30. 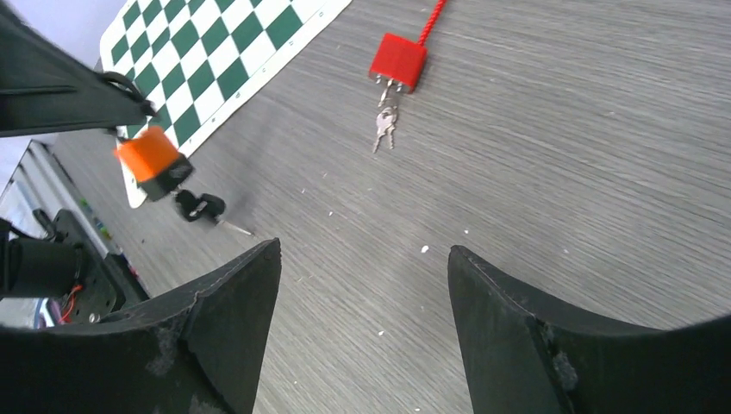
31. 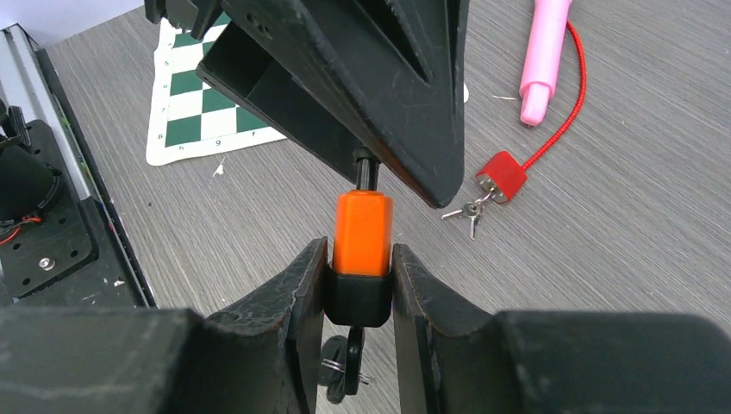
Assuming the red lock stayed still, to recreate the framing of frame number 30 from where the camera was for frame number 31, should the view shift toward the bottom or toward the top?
toward the bottom
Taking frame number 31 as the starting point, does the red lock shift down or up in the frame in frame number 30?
up
